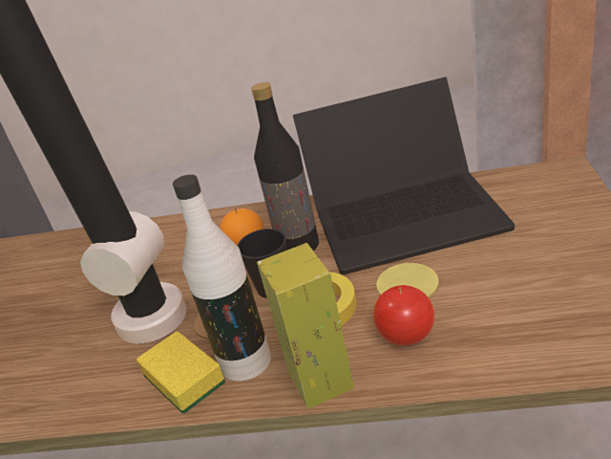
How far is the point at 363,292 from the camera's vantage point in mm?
976

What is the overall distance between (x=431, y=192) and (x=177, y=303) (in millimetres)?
502

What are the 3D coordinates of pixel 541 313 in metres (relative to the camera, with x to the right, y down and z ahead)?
(0.329, 0.116, 0.867)

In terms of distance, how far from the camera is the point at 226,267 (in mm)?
771

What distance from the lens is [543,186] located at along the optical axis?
3.684 feet

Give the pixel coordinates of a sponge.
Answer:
(180, 371)

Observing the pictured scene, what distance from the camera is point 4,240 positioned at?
1.337 m

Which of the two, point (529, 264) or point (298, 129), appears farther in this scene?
point (298, 129)

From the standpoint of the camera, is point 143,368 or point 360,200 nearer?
point 143,368

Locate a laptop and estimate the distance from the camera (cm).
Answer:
(393, 177), 118.4 cm

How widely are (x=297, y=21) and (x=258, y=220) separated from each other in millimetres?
2138

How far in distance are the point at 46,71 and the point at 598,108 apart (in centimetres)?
168.3

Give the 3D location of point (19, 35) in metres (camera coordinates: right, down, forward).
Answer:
(-0.341, -0.231, 0.744)

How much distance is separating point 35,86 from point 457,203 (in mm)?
704

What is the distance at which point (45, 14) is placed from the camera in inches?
107.63

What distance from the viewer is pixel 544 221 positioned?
103.9cm

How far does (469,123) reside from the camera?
3.001m

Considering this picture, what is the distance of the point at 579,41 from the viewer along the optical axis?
1.754 m

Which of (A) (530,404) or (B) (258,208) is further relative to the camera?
(B) (258,208)
